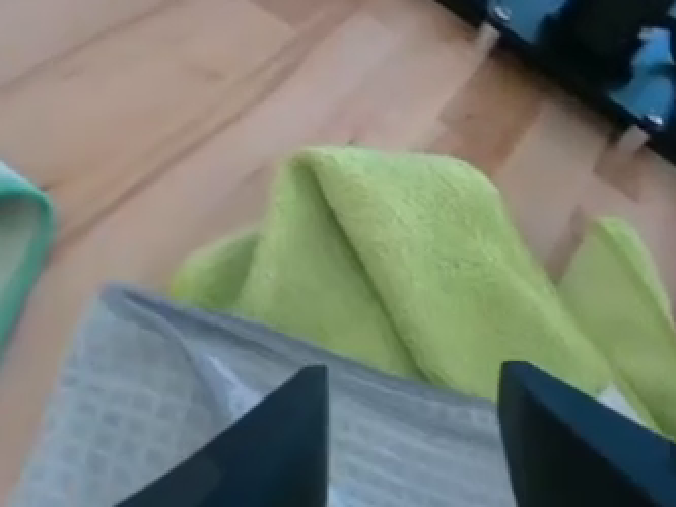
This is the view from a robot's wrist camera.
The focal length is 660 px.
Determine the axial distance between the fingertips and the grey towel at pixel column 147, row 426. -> Around 6.2 cm
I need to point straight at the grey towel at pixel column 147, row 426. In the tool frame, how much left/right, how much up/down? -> 6.7 cm left / 4.6 cm down
